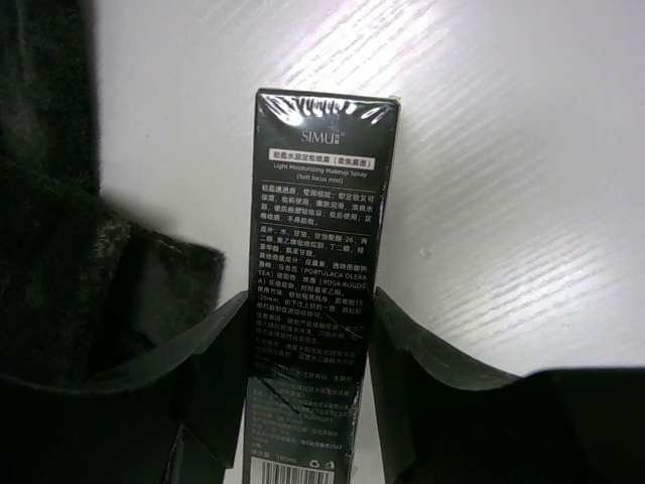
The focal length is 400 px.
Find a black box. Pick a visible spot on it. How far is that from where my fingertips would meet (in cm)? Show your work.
Where the fingertips would meet: at (310, 296), depth ≈ 14.9 cm
Black box: at (323, 182), depth ≈ 11.8 cm
Ahead = object depth - fingertip depth = 11.8 - 14.9 = -3.1 cm
Right of the fingertips ≈ 0.5 cm
Down from the fingertips ≈ -3.8 cm
Straight-line distance = √(ahead² + right² + down²) = √((-3.1)² + 0.5² + (-3.8)²) = 4.9 cm
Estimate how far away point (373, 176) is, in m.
0.116
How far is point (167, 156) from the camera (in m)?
0.164
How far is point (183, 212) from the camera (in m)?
0.169
